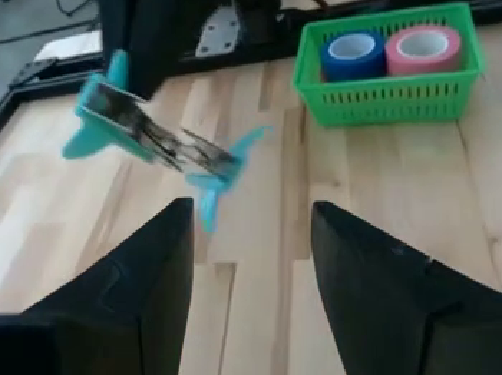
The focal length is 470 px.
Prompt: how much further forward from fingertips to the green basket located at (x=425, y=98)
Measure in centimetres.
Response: 29.3

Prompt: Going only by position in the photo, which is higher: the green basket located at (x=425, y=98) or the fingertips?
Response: the green basket located at (x=425, y=98)

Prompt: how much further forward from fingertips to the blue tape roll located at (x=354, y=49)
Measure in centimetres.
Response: 36.8

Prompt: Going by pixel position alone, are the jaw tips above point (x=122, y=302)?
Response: yes

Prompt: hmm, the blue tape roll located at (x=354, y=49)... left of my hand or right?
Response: right

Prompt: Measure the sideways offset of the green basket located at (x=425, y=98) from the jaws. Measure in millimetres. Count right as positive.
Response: +174

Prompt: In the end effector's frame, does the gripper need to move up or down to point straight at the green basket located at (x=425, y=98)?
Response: down

